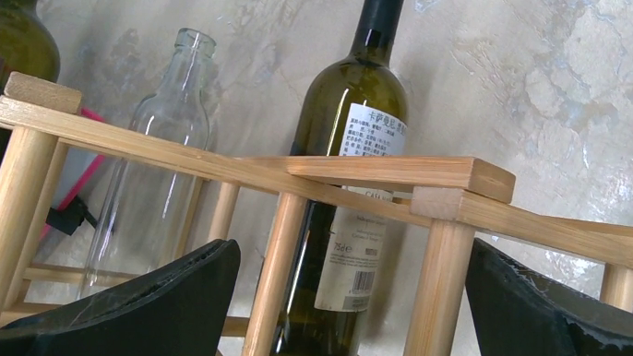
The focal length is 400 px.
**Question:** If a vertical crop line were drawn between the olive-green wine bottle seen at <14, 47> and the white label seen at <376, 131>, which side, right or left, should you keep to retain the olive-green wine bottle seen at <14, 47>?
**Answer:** left

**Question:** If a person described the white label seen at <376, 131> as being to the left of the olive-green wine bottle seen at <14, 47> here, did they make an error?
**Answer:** yes

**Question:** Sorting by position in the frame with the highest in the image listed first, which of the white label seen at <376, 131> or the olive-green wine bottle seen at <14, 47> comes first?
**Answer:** the olive-green wine bottle

